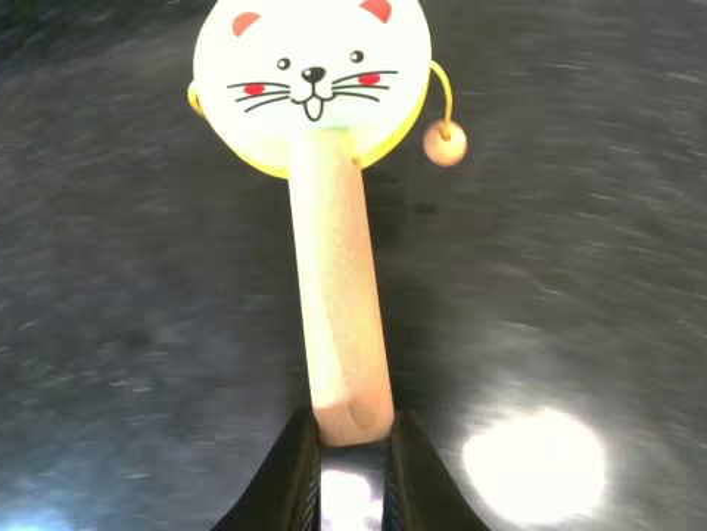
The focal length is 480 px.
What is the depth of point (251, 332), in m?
0.175
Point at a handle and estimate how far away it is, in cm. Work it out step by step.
Pixel: (348, 370)
Opposite edges: (315, 132), (357, 442)
Size in pixels = √((357 - 315)² + (442 - 132)²) = 313 px
Physical size ≈ 5.3 cm
Distance = focal length × physical size / size in pixels = 480 × 5.3 / 313 = 8.1 cm
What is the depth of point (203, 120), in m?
0.186
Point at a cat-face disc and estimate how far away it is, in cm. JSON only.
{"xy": [312, 65], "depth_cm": 8.4}
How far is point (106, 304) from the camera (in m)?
0.180
